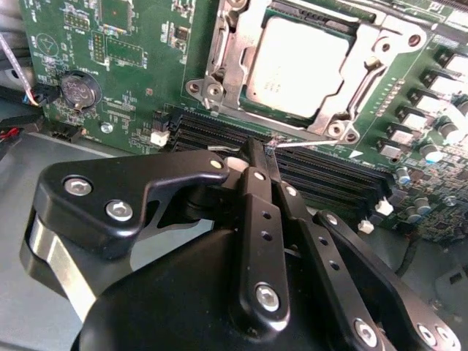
A gripper closing on the dull silver square cpu needs an opening of about 4.3 centimetres.
